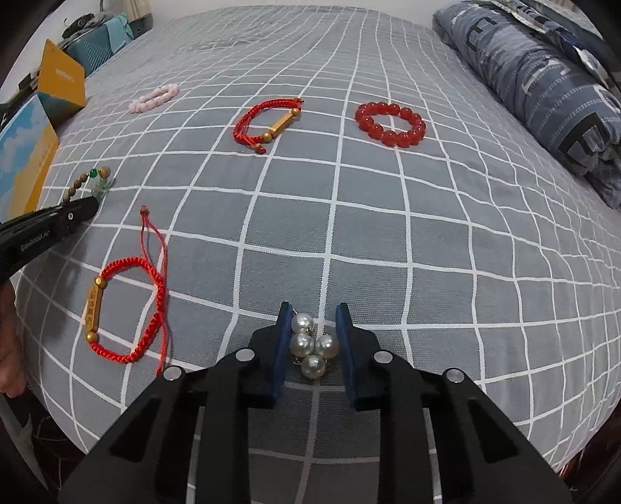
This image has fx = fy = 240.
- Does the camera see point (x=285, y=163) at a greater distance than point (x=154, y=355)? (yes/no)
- Yes
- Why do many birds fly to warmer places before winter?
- They migrate because food becomes harder to find where it gets cold.
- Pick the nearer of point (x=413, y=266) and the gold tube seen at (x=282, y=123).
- Closer: point (x=413, y=266)
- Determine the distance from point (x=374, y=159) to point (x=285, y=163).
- 6.9 centimetres
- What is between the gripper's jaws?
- A cluster of pearl-like beads
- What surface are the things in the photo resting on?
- A grey cloth with white grid lines
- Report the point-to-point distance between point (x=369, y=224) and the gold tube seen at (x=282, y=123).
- 11.0 centimetres
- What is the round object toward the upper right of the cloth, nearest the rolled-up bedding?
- A red beaded bracelet
